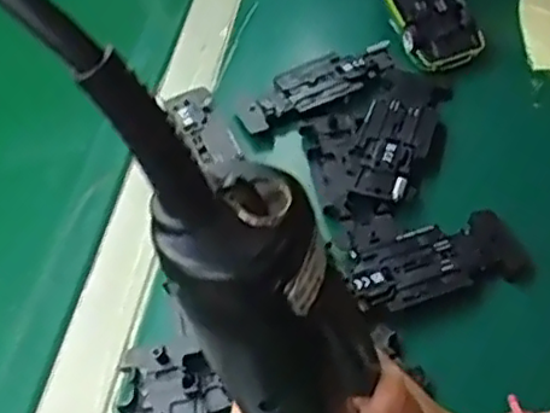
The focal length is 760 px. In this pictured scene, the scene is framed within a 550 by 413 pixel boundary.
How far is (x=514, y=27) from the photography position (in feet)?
2.011

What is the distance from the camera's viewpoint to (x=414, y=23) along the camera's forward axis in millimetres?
561

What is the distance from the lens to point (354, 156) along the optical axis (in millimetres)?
508

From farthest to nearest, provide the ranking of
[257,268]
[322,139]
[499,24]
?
[499,24], [322,139], [257,268]

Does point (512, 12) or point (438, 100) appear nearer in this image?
point (438, 100)

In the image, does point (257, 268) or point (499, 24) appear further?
point (499, 24)

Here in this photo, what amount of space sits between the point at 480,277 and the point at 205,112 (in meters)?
0.232

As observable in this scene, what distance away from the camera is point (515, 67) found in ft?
1.856

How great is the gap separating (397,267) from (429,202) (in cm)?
7.6

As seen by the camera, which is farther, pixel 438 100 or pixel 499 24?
pixel 499 24

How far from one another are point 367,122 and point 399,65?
73 mm

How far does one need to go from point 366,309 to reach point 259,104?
0.196m

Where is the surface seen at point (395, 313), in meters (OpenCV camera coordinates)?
(0.068, 0.060, 0.423)

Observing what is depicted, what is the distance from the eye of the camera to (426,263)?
435 mm

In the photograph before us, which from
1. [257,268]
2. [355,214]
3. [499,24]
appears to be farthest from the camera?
[499,24]

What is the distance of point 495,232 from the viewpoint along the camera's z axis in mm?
446

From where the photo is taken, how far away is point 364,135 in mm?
514

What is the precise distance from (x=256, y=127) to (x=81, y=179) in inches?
5.02

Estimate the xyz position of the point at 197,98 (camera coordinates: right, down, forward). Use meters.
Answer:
(-0.055, -0.077, 0.558)

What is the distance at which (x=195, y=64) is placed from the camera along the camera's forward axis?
0.608 meters

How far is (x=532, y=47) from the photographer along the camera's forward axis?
57.6cm

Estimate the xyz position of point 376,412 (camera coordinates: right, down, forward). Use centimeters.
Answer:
(3.0, 6.1, 22.3)

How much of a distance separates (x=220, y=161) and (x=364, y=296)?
0.490 ft
